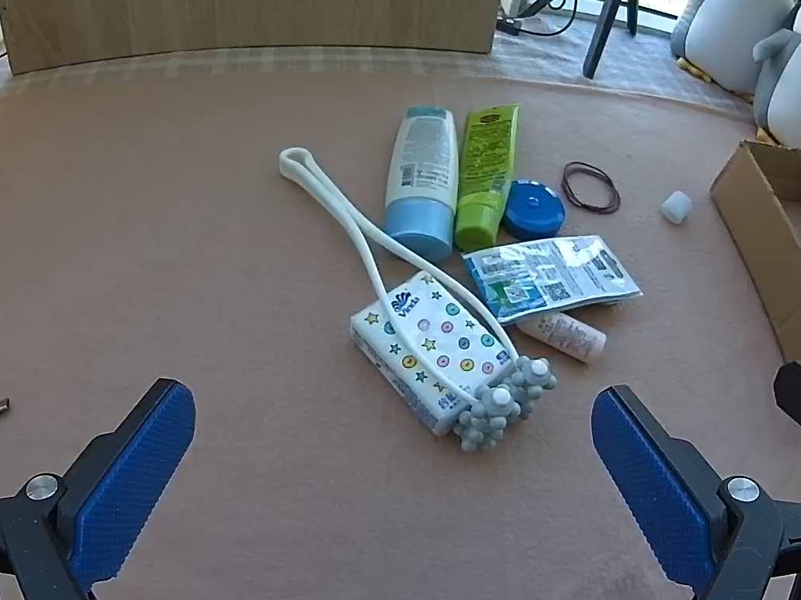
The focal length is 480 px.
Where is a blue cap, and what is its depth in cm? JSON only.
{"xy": [420, 222], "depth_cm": 30.0}
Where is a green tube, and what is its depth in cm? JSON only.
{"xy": [493, 126], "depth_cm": 38.9}
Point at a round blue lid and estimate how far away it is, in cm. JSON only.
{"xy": [533, 212], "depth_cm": 33.7}
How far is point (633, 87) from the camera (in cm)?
50.5
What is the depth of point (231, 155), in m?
0.362
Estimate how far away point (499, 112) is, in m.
0.403
